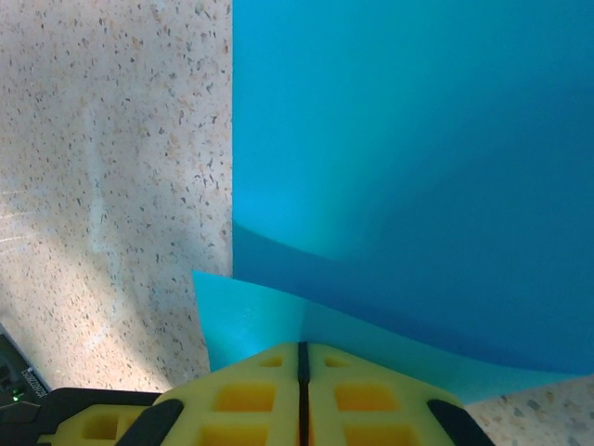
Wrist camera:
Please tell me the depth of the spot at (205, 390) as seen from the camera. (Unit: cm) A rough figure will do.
It's about 7 cm away.
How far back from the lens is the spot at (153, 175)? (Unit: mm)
Its depth is about 143 mm.
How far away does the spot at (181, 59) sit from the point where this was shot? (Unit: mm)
Close to 119 mm.
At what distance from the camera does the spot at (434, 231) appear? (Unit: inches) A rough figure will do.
Approximately 3 in.
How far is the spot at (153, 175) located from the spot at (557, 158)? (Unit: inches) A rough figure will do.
5 in or so.
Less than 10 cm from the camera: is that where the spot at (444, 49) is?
Yes.
